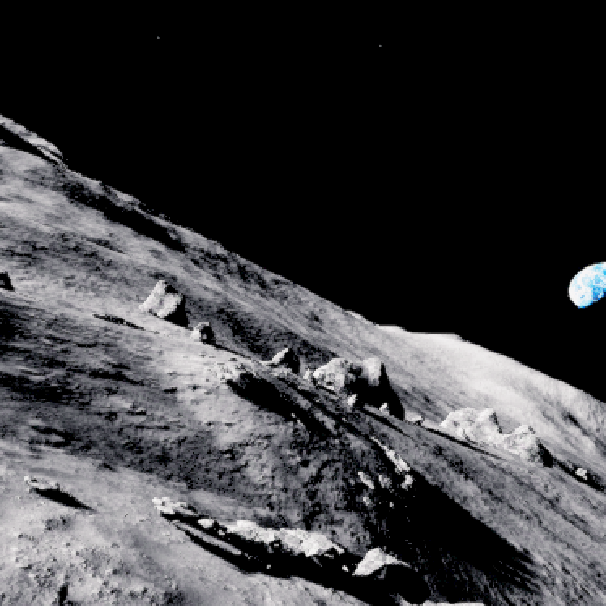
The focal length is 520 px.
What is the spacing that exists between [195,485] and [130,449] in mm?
2173

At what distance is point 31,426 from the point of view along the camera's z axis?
37.5 feet

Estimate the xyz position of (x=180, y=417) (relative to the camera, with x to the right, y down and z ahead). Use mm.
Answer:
(-4979, 4709, 20130)

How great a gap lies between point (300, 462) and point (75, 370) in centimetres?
1067

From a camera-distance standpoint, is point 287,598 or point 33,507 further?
point 287,598

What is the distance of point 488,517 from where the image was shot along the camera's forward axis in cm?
3740

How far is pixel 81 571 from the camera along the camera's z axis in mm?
5079

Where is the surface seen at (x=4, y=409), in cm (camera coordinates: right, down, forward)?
(-709, 255, 1146)

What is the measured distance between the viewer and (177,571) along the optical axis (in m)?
6.28

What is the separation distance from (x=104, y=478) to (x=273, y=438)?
1452 cm

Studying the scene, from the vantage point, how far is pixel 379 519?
22653 mm

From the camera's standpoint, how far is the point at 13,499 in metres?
6.20

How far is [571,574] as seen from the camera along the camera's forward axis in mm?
33872

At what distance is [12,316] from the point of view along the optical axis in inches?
814

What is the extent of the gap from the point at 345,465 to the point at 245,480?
30.8ft

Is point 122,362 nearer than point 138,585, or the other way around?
point 138,585

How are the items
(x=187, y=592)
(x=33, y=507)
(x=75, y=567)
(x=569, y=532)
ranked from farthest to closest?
(x=569, y=532) → (x=33, y=507) → (x=187, y=592) → (x=75, y=567)

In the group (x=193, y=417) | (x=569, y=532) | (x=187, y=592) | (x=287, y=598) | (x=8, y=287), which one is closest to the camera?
(x=187, y=592)

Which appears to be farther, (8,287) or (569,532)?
(569,532)

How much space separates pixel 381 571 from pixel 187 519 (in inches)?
133

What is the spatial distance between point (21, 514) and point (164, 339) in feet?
106

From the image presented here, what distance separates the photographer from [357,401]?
50.8 m

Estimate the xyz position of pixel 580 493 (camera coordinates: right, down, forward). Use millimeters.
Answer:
(42257, 29823, 80633)
